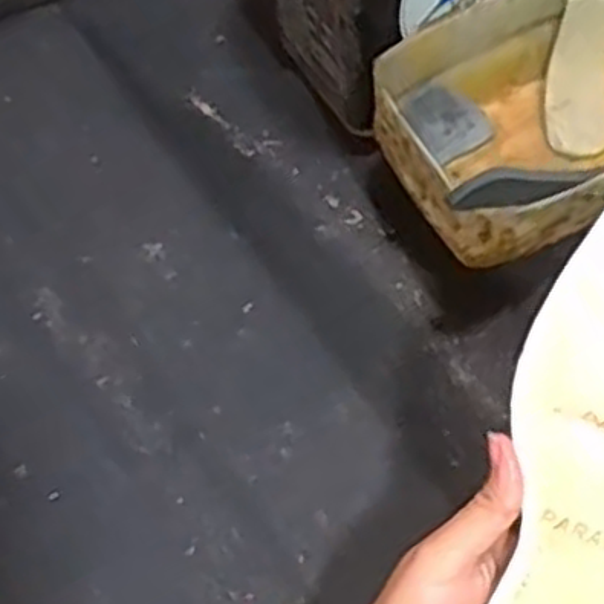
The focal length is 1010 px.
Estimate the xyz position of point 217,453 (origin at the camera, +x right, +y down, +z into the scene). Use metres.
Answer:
(-0.043, 0.077, 0.514)

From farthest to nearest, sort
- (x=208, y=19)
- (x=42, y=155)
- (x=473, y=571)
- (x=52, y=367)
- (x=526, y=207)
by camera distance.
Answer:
1. (x=208, y=19)
2. (x=42, y=155)
3. (x=52, y=367)
4. (x=526, y=207)
5. (x=473, y=571)

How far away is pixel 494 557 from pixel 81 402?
0.844 ft

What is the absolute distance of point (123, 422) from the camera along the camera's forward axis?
527 millimetres

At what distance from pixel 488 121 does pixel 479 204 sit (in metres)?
0.113

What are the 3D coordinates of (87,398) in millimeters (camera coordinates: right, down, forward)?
(-112, 51, 536)

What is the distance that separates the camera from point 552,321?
35.9 cm

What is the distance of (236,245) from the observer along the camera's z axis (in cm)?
57.8

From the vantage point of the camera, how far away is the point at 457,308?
57.8 cm

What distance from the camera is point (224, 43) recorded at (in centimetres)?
68.4

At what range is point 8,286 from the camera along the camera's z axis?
0.573 m

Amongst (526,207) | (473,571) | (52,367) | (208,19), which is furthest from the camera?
(208,19)

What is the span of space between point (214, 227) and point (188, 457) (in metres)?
0.141

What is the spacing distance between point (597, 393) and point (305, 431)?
7.67 inches

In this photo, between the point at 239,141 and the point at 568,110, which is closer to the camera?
the point at 568,110

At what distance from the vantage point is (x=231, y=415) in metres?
0.524

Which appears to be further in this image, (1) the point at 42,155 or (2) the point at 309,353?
(1) the point at 42,155

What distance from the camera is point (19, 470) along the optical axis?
51.5 cm

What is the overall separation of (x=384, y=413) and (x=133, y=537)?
141 mm

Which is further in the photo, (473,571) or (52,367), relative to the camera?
(52,367)

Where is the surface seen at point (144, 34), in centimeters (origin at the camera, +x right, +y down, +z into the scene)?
(-10.0, -17.0, 67.9)

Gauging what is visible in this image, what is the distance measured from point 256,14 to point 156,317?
23.3cm

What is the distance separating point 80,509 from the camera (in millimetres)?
505
